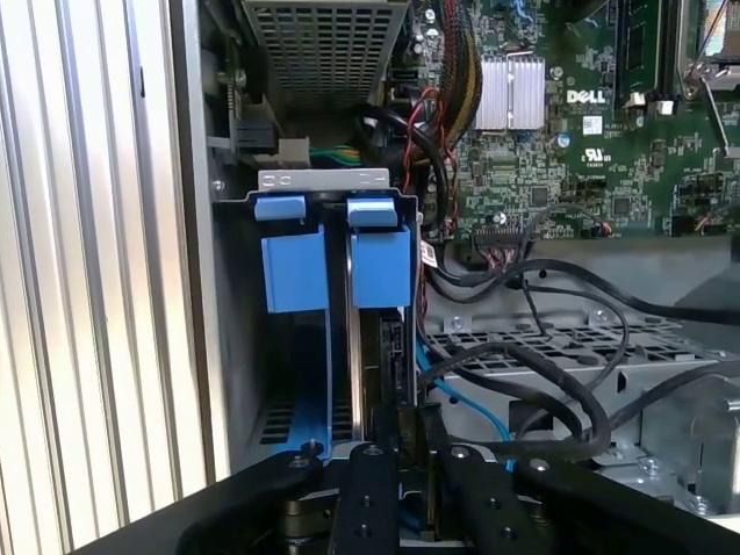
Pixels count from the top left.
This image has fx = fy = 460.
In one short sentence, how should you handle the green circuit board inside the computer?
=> Hold it gently by its edges and avoid touching the components, as static or pressure could damage it.
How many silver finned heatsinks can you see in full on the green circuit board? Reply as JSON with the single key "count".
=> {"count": 1}
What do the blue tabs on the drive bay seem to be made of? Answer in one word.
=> Plastic
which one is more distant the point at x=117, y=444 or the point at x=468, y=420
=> point at x=117, y=444
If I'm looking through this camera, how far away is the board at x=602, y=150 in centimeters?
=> 30.1
